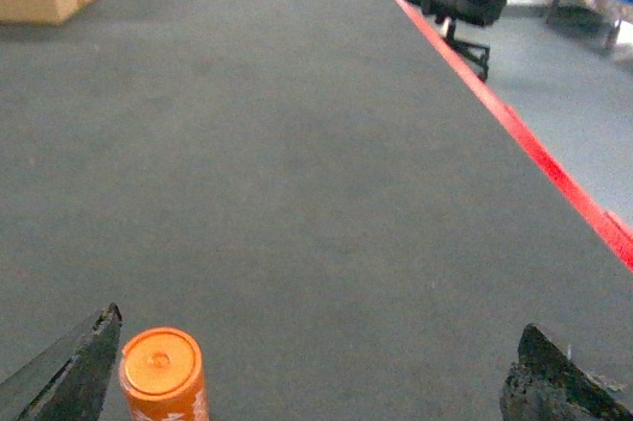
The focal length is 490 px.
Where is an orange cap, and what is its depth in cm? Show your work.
Pixel: (166, 396)
Endpoints: (126, 400), (205, 391)
Span in the image = √((205 - 126)² + (400 - 391)²) = 80 px
Real span ≈ 4.2 cm
Distance = focal length · real span / span in the image = 490 · 4.2 / 80 = 25.7 cm
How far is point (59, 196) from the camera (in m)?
0.52
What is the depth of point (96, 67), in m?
0.82
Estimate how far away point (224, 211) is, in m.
0.50
